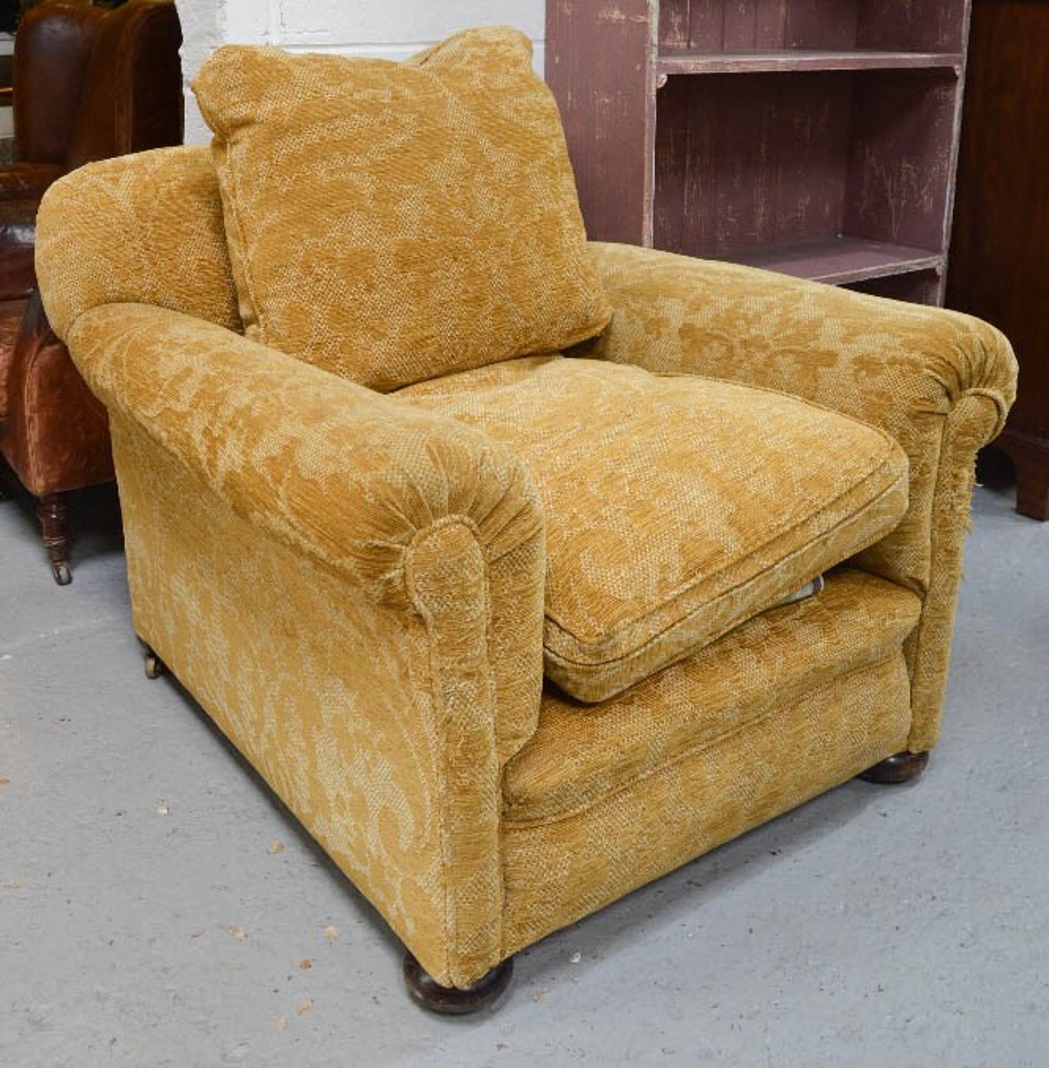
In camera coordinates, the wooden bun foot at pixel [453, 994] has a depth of 2.05m.
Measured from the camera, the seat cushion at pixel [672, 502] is 2.08m away.
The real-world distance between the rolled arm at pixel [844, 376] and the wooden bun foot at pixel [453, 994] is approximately 0.84m.
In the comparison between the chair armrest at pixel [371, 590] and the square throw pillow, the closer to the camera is the chair armrest.
